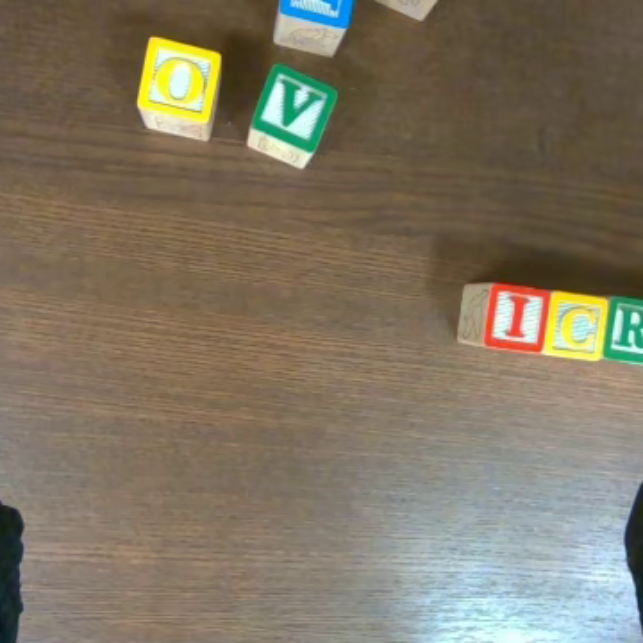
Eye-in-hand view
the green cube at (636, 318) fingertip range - 24 cm
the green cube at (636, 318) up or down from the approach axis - down
